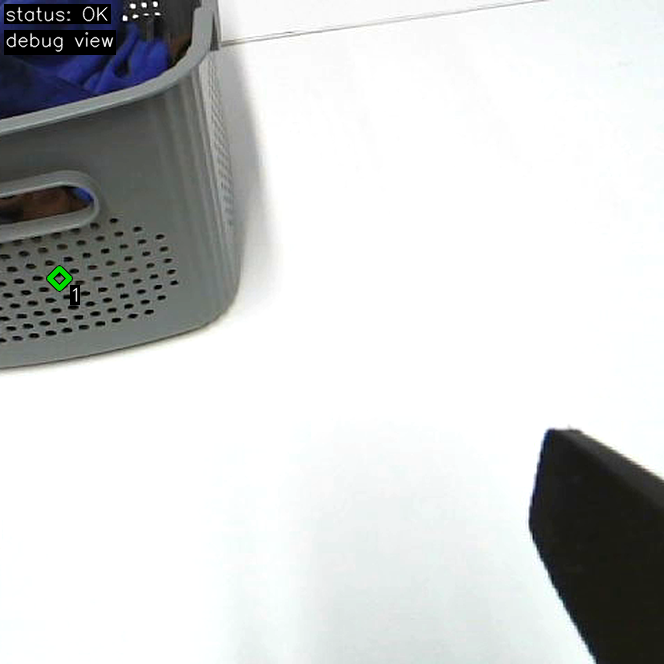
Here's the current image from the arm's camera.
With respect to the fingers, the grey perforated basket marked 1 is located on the left.
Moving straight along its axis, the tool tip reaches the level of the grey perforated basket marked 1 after 10.5 inches.
